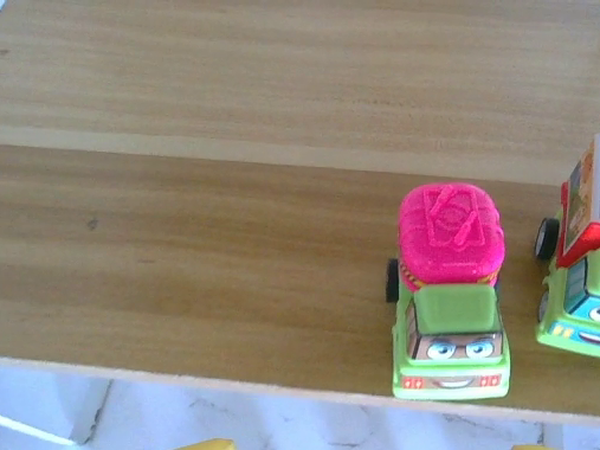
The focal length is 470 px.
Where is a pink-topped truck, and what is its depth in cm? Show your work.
Location: (451, 354)
Edges: (441, 183), (451, 400)
Span in the image = √((451 - 441)² + (400 - 183)²) = 217 px
Actual span ≈ 5.5 cm
Depth = focal length · actual span / span in the image = 470 · 5.5 / 217 = 11.9 cm
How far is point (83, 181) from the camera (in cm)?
16.1
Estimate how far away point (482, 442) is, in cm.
27.6
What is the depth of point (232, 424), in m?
0.282
